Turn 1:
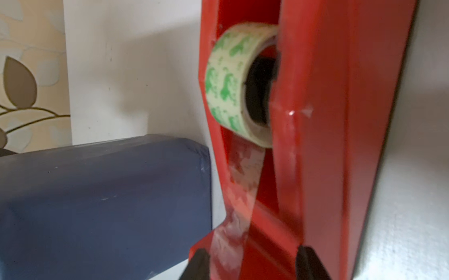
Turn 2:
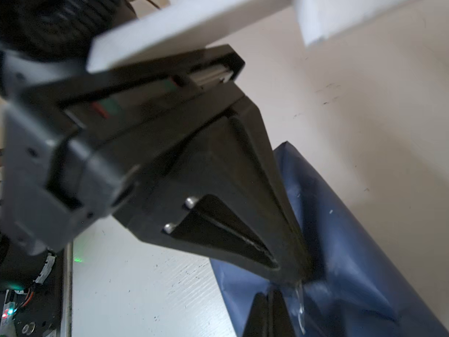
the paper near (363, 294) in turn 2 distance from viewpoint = 0.092 meters
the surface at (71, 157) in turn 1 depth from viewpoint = 0.223 meters
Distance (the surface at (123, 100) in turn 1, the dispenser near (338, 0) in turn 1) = 0.342 meters
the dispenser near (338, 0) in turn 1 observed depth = 0.068 meters
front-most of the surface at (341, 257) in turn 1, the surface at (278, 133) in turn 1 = the surface at (278, 133) in turn 1
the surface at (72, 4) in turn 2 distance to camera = 0.079 meters
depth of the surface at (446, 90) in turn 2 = 0.239 meters
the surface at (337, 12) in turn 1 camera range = 0.069 meters
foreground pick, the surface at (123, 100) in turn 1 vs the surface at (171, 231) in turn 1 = the surface at (171, 231) in turn 1
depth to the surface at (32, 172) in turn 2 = 0.068 meters
